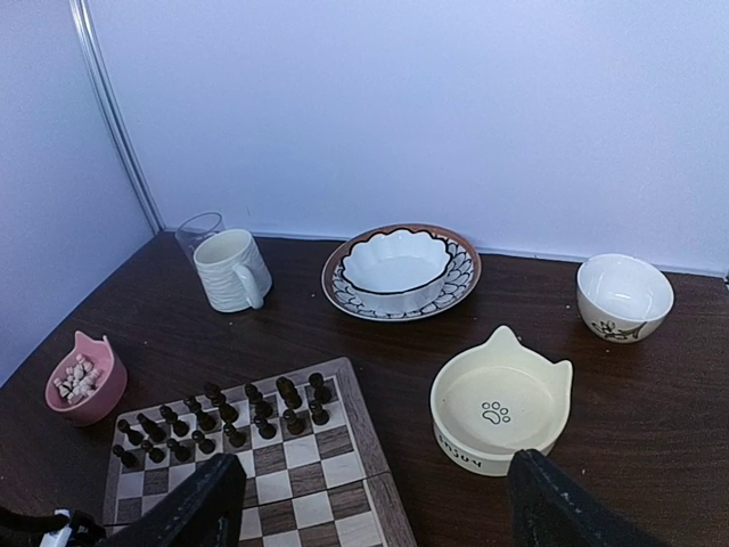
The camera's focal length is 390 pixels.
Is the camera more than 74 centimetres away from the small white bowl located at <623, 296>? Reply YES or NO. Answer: NO.
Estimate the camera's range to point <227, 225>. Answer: 77.3 centimetres.
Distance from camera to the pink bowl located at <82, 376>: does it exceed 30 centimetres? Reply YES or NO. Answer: YES.
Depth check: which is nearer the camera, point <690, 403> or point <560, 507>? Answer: Point <560, 507>.
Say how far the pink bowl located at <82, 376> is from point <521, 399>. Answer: 57.4 centimetres.
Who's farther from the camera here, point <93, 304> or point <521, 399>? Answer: Point <93, 304>.
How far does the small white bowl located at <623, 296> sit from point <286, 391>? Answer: 39.7 centimetres.
